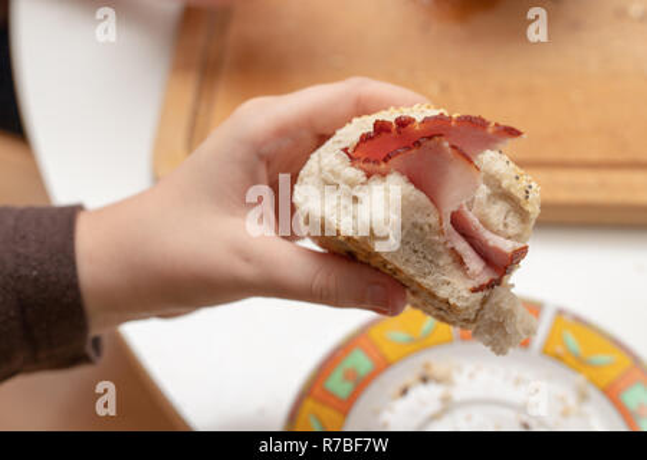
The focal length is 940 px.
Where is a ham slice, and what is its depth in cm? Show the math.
Pixel: (446, 180)
Edge pixels: (398, 117), (509, 270)
Span in pixels = sqrt((509 - 398)^2 + (270 - 117)^2) = 189 px
Real span: about 6.2 cm
Distance = focal length * real span / span in pixels = 940 * 6.2 / 189 = 30.8 cm
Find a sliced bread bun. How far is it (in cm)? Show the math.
Pixel: (426, 232)
Edge pixels: (314, 154), (535, 324)
Span in pixels = sqrt((535 - 314)^2 + (324 - 154)^2) = 279 px
Real span: about 9.5 cm
Distance = focal length * real span / span in pixels = 940 * 9.5 / 279 = 32.0 cm
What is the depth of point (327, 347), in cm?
41.5
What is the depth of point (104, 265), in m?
0.365
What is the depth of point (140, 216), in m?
0.360
